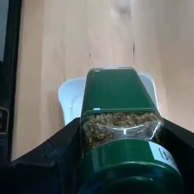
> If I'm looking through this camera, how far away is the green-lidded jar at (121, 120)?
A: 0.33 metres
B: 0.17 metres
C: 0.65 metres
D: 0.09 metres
D
